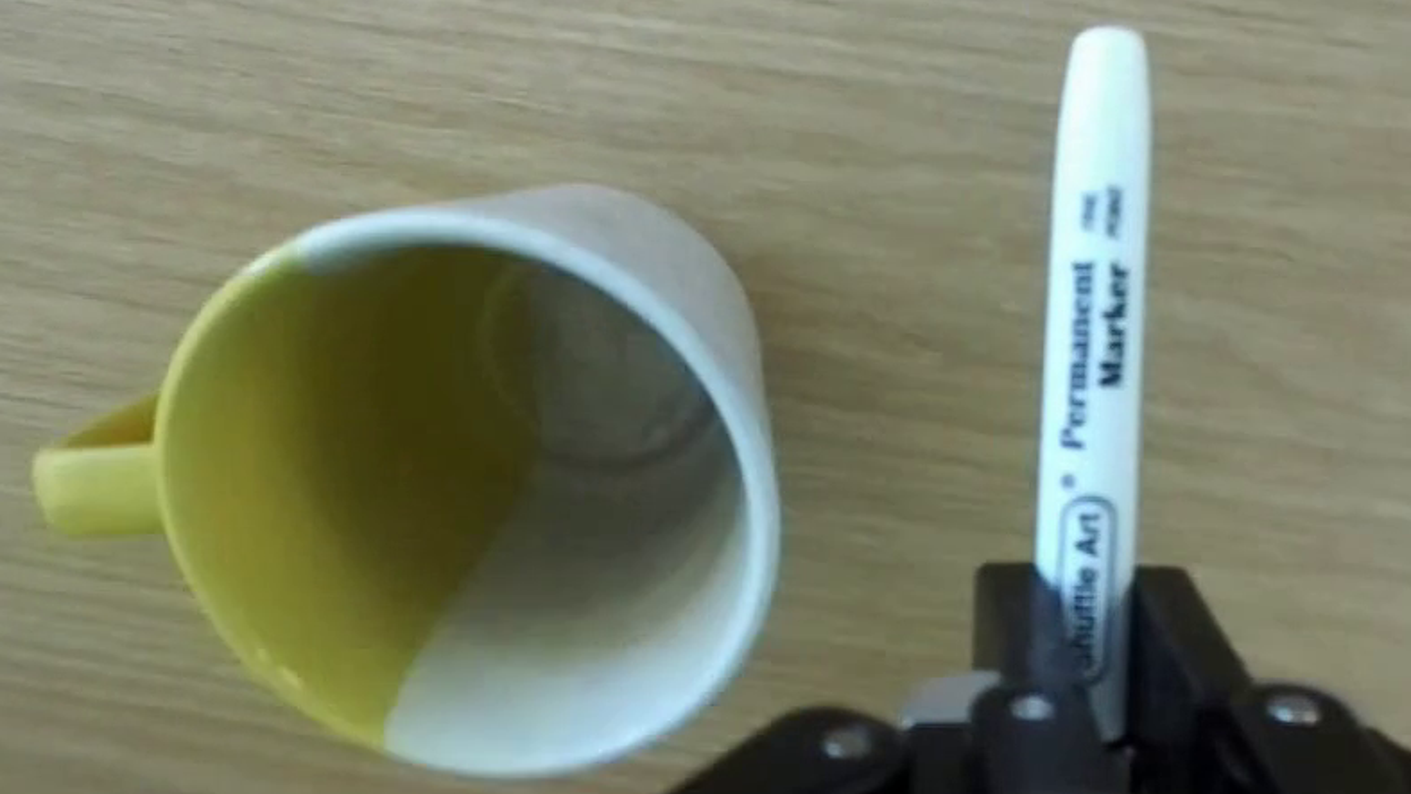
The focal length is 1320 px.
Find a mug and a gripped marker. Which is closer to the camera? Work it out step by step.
Mug: pixel (409, 463), depth ≈ 27.8 cm
Gripped marker: pixel (1092, 293), depth ≈ 15.7 cm
Compare the depths: 15.7 < 27.8
Closer to the camera: gripped marker
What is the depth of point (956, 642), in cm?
33.3
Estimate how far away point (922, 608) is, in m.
0.329
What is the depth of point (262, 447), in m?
0.230
